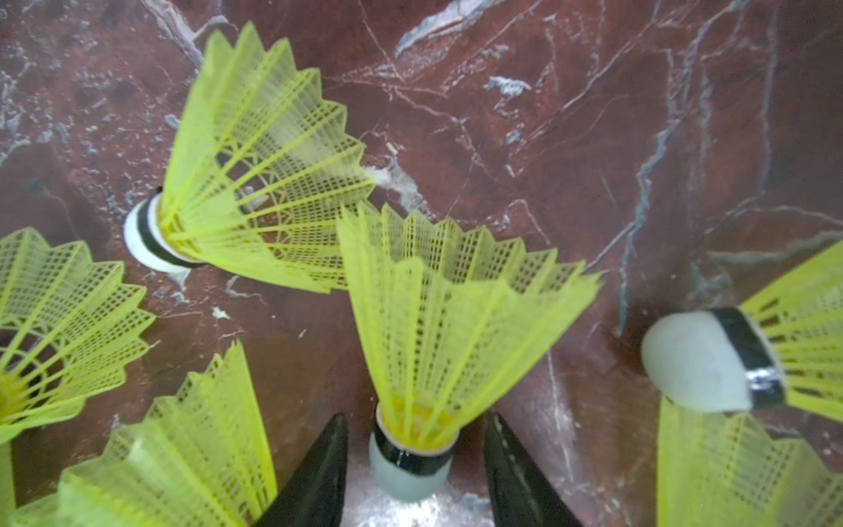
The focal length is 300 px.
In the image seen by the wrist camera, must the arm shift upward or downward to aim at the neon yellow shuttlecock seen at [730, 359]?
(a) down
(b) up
b
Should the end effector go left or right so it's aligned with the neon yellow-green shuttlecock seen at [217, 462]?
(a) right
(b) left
b
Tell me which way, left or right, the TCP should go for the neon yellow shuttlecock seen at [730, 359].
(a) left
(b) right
b
